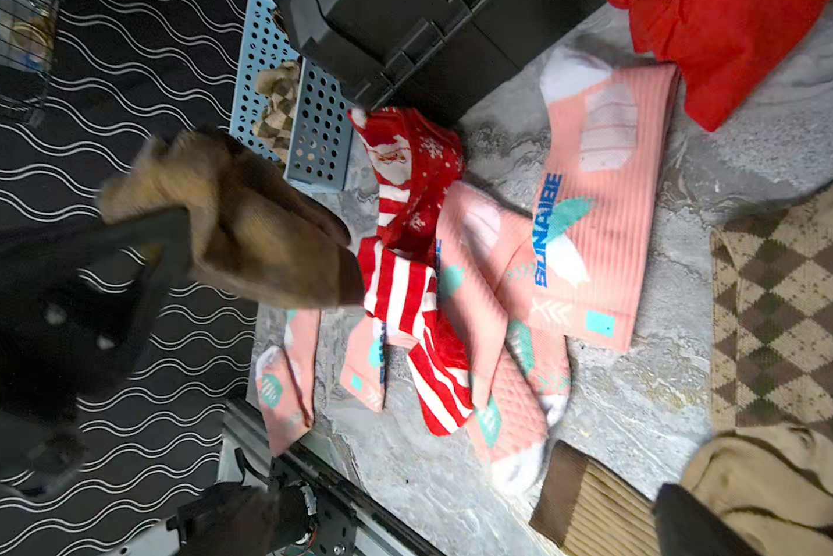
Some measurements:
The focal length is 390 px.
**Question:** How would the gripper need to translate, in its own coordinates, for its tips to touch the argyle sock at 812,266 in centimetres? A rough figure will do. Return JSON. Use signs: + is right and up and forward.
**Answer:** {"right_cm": 19, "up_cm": 0, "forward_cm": 14}

